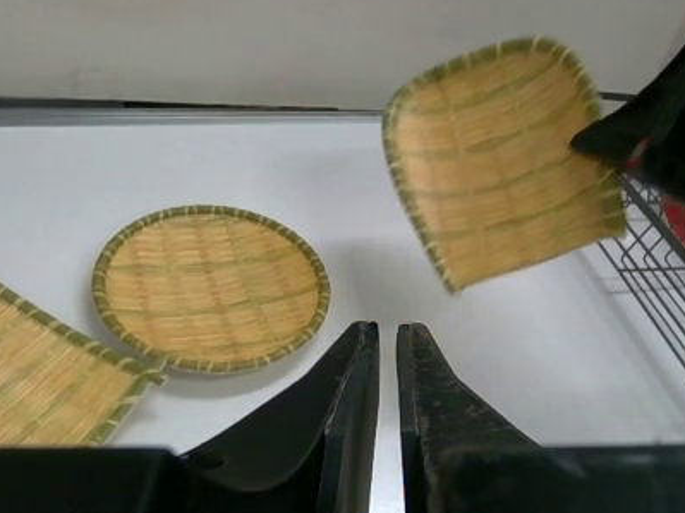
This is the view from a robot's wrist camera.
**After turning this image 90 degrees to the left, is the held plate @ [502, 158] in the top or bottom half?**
top

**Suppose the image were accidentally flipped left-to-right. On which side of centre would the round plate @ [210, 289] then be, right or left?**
right

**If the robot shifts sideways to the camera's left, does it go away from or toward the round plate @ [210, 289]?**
toward

